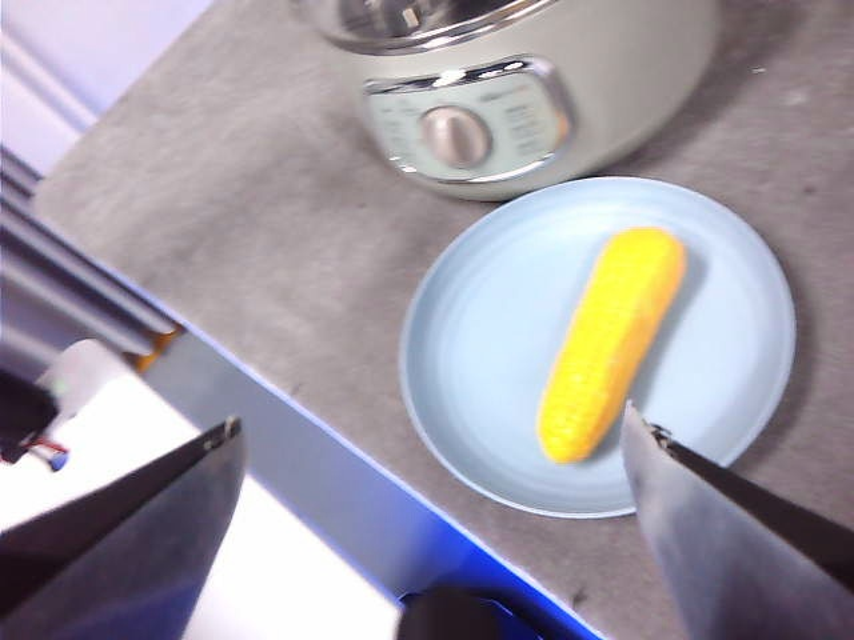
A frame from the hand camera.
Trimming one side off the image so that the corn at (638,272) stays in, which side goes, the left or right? Left
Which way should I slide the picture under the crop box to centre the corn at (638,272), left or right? Left
